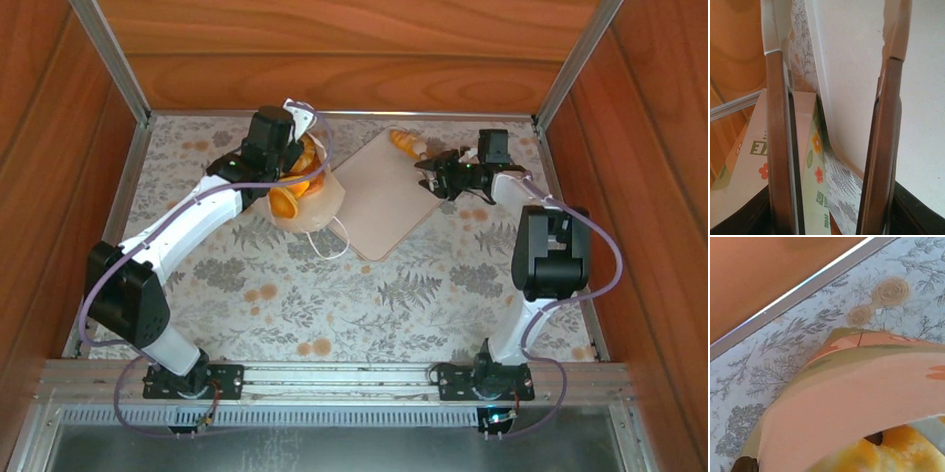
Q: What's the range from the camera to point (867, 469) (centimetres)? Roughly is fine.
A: 19
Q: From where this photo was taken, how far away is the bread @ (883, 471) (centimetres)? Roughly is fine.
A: 19
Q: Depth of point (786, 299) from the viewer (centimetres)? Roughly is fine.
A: 49
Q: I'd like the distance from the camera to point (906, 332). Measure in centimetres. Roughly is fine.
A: 40
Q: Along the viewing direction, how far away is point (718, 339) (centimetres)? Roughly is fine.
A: 51
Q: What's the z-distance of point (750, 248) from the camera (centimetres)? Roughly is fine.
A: 44
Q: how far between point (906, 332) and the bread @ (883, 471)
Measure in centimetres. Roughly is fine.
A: 23
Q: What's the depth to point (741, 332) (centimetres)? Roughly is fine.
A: 49
